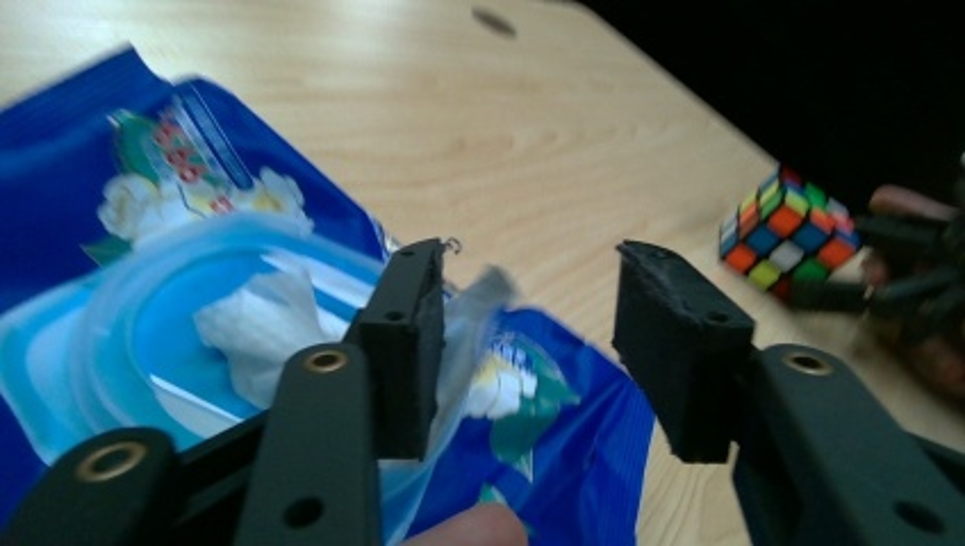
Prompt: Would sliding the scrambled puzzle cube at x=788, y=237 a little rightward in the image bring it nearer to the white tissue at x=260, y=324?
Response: No.

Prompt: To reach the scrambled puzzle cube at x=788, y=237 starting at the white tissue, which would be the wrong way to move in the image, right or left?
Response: Left.

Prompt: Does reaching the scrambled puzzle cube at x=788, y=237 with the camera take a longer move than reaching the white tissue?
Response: Yes.

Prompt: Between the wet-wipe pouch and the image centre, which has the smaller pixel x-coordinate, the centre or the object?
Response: The object.

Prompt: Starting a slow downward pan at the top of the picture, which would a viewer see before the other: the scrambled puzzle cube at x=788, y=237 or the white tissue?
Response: The scrambled puzzle cube.

